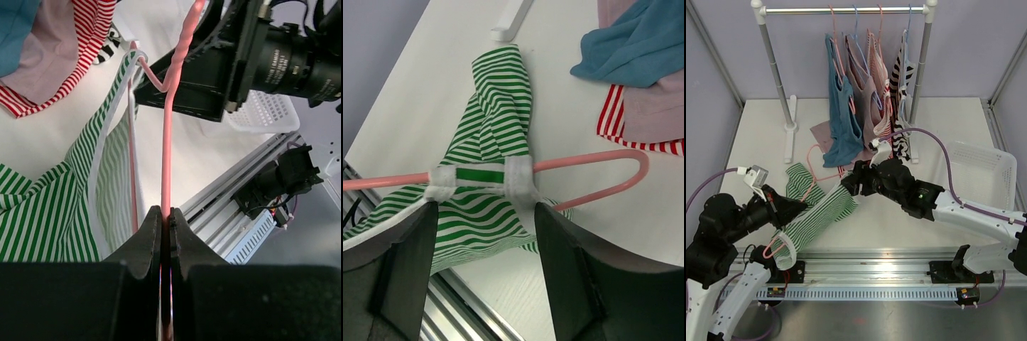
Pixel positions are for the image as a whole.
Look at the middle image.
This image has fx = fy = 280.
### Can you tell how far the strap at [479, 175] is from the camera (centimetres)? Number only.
13.3

